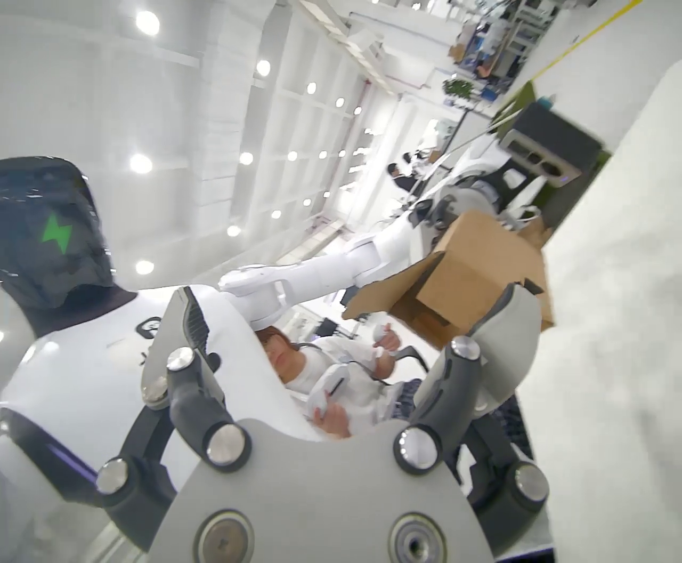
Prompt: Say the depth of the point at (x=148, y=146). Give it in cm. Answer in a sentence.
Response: In this image, the depth of the point at (x=148, y=146) is roughly 347.3 cm.

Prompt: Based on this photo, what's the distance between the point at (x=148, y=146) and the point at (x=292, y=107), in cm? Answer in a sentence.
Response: In the real scene, the point at (x=148, y=146) and the point at (x=292, y=107) are separated by 279.5 cm, point to point.

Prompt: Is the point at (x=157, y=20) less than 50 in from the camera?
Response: No.

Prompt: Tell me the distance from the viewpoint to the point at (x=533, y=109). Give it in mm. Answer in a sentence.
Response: Relative to the camera, the point at (x=533, y=109) sits at a depth of 191 mm.

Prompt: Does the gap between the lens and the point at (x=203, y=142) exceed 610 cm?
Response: No.

